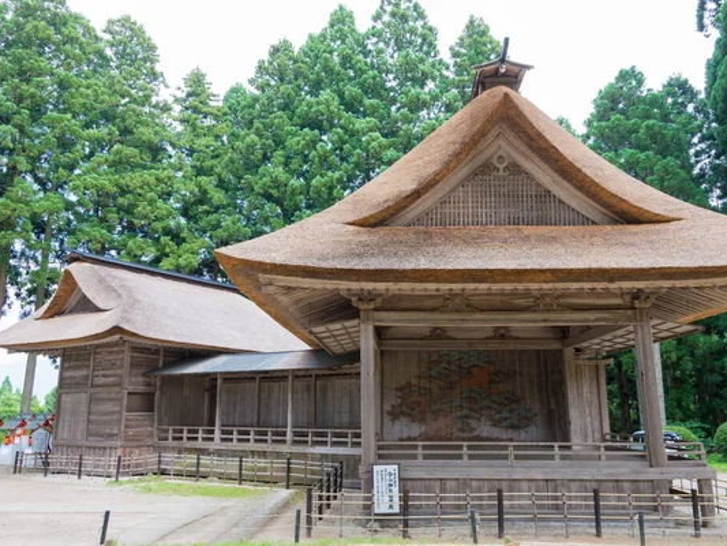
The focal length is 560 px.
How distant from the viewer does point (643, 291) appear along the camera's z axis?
33.1ft

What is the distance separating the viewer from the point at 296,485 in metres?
15.9

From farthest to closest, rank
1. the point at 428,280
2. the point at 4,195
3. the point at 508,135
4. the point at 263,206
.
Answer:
the point at 263,206
the point at 4,195
the point at 508,135
the point at 428,280

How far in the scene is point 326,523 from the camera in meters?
10.1

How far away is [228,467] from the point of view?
17.3 meters

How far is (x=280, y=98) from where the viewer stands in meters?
37.5

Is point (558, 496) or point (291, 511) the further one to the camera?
point (291, 511)

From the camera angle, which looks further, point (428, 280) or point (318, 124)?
point (318, 124)

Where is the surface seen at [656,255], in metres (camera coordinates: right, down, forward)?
(4.91, -0.29, 9.29)

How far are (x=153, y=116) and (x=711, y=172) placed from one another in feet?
110

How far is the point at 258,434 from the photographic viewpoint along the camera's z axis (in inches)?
744

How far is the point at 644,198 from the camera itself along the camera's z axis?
38.4ft

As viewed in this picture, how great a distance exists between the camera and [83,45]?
1303 inches

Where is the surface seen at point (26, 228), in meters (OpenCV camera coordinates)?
(-16.84, -2.22, 28.18)

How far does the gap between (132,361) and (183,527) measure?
10116 millimetres

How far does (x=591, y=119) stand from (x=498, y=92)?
81.7 ft

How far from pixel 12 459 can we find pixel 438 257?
20.5m

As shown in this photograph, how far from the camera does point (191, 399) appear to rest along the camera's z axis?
2062cm

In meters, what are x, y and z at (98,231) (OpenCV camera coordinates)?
(-14.37, -2.26, 30.57)

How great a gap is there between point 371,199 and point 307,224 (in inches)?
59.8

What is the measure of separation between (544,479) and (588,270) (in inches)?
146

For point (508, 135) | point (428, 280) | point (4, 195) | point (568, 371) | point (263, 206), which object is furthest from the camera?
point (263, 206)

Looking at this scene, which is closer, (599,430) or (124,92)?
(599,430)
